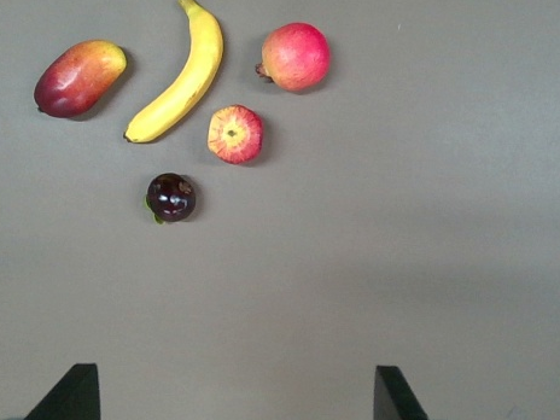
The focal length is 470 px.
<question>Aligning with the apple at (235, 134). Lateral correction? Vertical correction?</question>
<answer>0.025 m left and 0.119 m up, roughly.</answer>
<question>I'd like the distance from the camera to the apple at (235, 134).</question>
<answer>Close to 0.537 m.</answer>
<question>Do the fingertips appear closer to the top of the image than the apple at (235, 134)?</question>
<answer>No.</answer>
